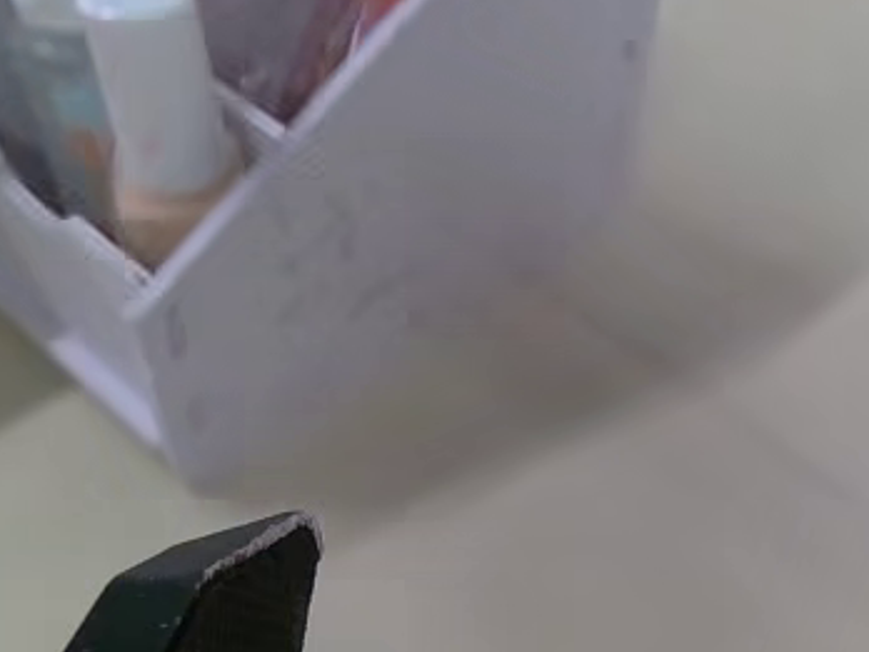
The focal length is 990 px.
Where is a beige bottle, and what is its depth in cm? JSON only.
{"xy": [178, 161], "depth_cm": 22.0}
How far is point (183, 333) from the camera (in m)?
0.23
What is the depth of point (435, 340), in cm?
31.6
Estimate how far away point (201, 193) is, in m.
0.23
